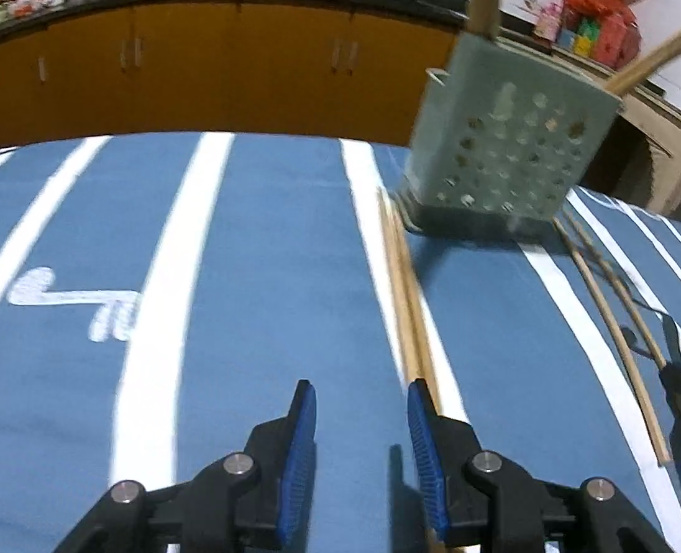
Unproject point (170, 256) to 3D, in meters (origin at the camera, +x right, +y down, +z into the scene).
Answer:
(-0.103, -0.013, 0.215)

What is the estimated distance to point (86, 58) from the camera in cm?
100.0

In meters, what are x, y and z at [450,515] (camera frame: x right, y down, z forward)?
(0.021, 0.048, 0.063)

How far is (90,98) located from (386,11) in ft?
3.707

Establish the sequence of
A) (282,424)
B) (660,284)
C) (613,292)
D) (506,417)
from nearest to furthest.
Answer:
1. (282,424)
2. (506,417)
3. (613,292)
4. (660,284)

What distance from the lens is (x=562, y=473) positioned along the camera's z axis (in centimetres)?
14.7

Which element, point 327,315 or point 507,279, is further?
point 507,279

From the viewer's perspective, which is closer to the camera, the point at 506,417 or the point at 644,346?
the point at 506,417

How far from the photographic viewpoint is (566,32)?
142.7cm

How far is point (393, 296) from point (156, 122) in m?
1.409

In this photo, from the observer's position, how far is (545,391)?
0.604 ft

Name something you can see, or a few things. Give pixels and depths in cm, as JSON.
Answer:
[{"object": "orange cabinet counter", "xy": [178, 54], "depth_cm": 108.9}, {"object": "table", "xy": [54, 241], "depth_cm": 20.9}, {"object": "green perforated utensil holder", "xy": [507, 154], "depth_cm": 23.0}]

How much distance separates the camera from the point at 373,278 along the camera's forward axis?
0.751 feet

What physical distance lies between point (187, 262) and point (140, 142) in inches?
7.34

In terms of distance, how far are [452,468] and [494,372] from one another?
0.421ft

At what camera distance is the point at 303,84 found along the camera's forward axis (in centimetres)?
124.9

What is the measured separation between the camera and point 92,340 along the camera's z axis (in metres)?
0.164

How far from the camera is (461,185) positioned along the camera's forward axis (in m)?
0.247
